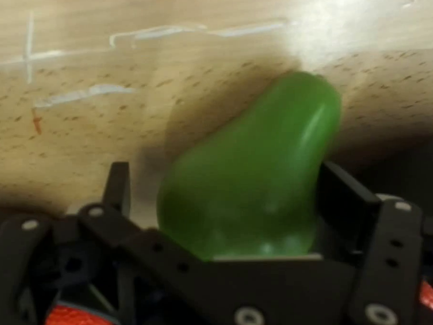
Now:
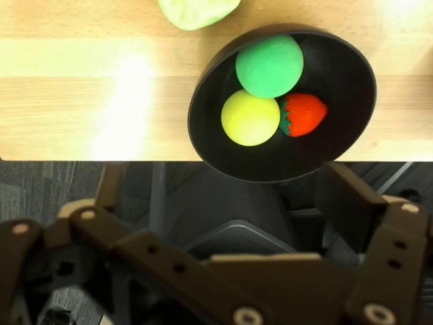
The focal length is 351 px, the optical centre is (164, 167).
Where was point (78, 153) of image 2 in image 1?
out of view
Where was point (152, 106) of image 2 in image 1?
out of view
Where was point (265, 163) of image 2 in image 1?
out of view
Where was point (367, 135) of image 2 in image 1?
hidden
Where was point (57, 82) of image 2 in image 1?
out of view
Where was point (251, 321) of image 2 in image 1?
on the gripper
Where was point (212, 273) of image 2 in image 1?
on the gripper
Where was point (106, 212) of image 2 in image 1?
on the gripper
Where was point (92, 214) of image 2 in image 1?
on the gripper
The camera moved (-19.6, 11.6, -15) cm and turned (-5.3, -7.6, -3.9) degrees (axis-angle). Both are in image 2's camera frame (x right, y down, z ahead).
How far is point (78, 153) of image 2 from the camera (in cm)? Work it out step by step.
Match in image 1: out of view, so can't triangulate
Estimated depth ≈ 44.6 cm
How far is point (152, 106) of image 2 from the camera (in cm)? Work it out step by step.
Match in image 1: out of view, so can't triangulate
Estimated depth ≈ 39.3 cm
